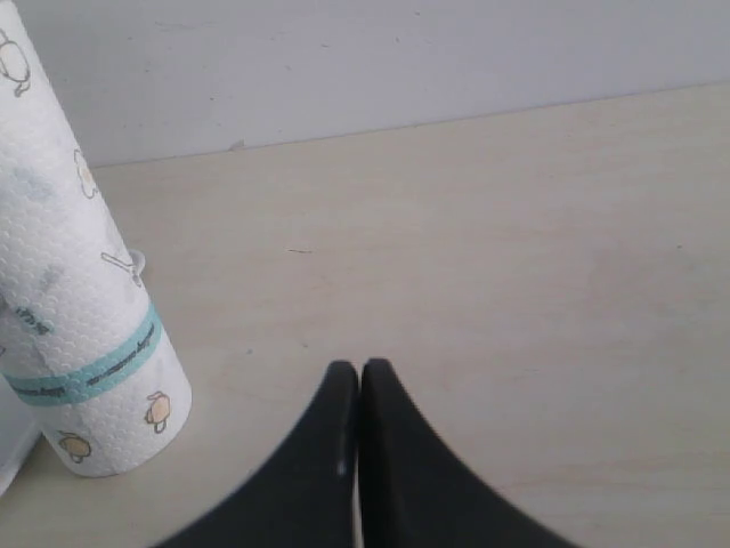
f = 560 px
Checking: how far is the surface at <683, 401> from the surface at <400, 223>?
Options: 150 mm | 266 mm | 842 mm | 474 mm
266 mm
What's the straight distance from the surface at <108, 29> over to the surface at <61, 70>?
Options: 172 mm | 86 mm
86 mm
How much farther than the surface at <635, 502> is the surface at <61, 70> from the camera?
Options: 677 mm | 400 mm
400 mm
